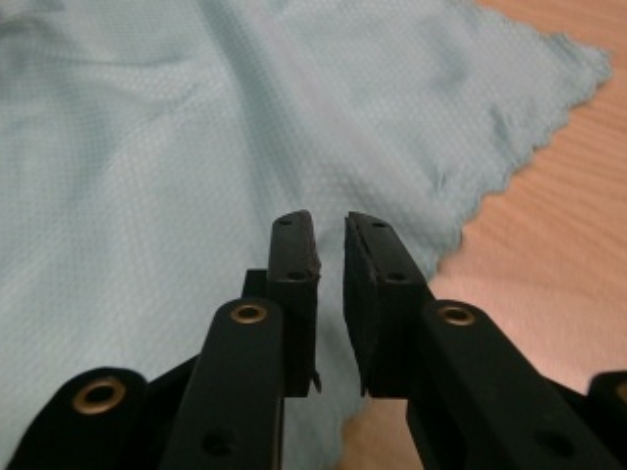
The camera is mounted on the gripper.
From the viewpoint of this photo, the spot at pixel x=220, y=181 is 6 inches away.
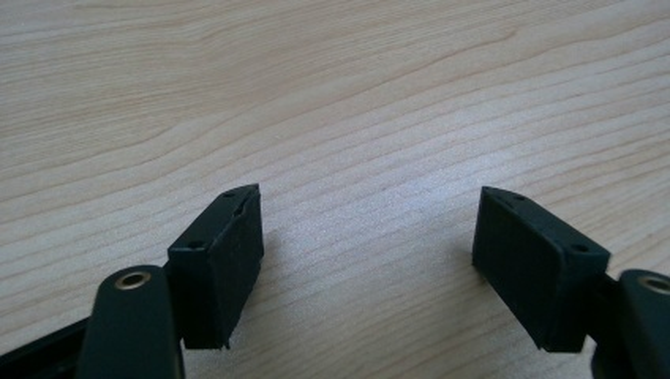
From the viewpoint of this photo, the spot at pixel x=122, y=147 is 5 inches away.
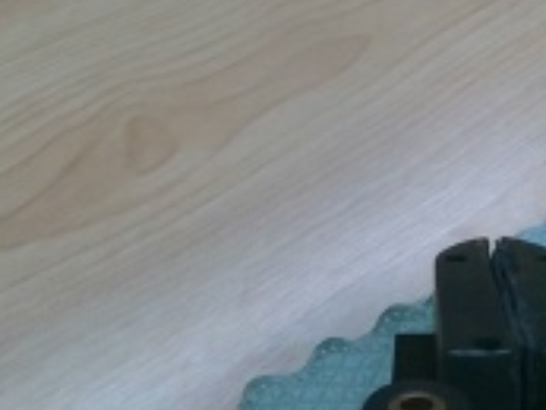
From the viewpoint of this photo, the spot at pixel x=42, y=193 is 6 inches away.
